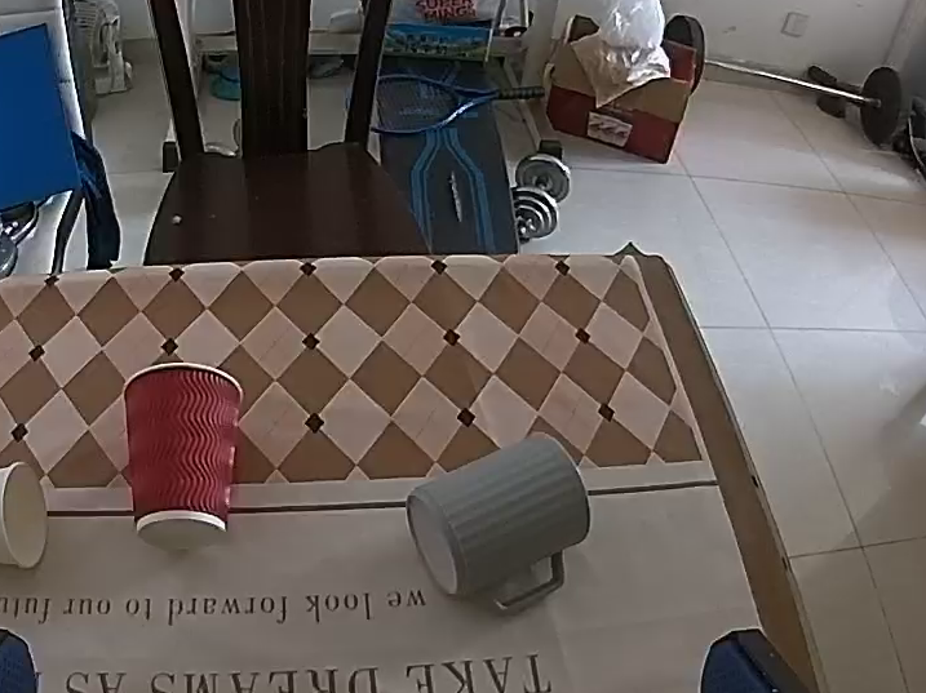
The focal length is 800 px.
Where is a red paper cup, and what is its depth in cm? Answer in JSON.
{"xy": [177, 407], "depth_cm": 54.6}
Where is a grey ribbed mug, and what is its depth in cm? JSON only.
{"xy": [486, 523], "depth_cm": 50.2}
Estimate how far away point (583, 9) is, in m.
2.053
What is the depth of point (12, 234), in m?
1.186
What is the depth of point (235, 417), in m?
0.584
